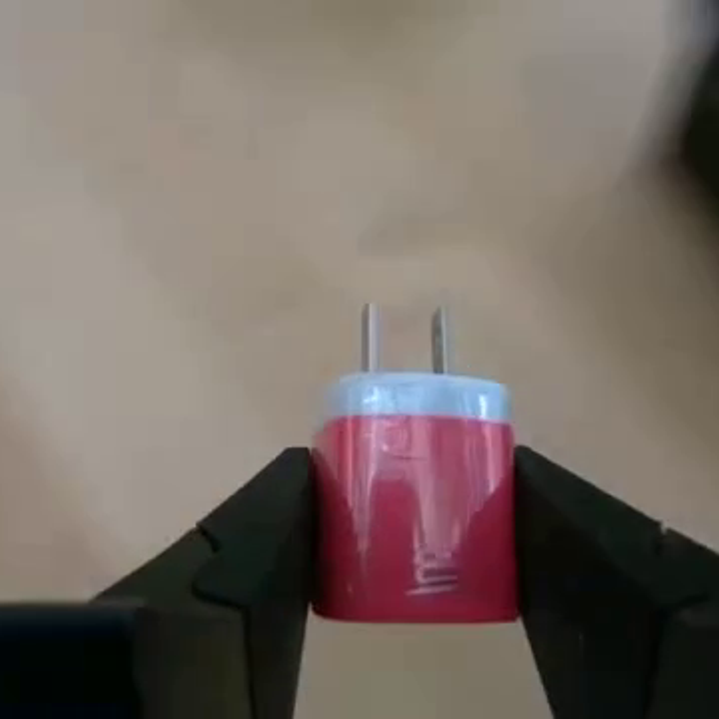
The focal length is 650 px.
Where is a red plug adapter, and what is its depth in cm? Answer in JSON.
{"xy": [412, 448], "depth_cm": 9.0}
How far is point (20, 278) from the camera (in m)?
0.19
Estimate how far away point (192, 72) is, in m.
0.22
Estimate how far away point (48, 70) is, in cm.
21.4
